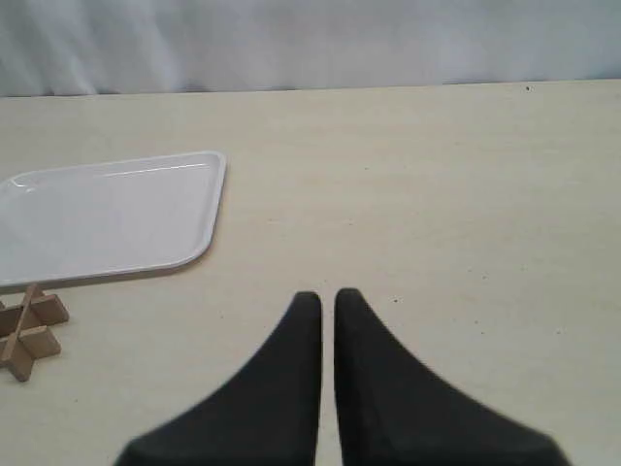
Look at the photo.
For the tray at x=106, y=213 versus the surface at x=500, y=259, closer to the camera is the surface at x=500, y=259.
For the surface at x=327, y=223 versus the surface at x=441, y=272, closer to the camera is the surface at x=441, y=272.
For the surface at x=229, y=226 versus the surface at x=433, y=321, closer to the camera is the surface at x=433, y=321.
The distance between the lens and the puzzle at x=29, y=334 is 34.4 centimeters.
